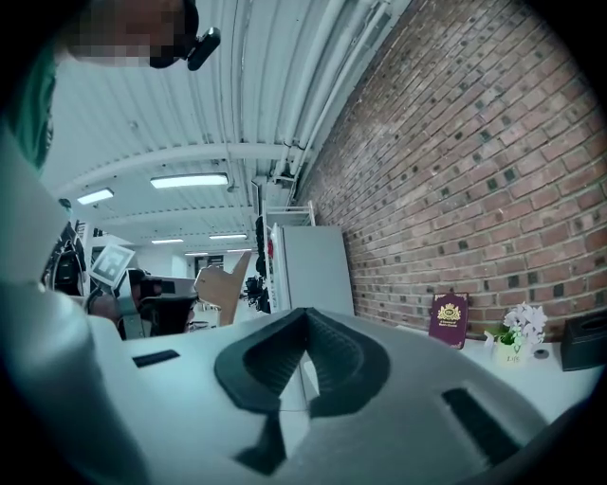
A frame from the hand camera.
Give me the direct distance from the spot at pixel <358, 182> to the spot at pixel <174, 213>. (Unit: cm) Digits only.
409.6
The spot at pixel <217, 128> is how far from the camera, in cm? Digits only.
137.8
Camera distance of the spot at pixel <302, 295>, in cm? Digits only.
93.8
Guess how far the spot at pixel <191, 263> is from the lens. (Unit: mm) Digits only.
3794
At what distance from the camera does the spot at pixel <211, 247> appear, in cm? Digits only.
393.1
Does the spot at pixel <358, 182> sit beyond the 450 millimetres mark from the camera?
yes
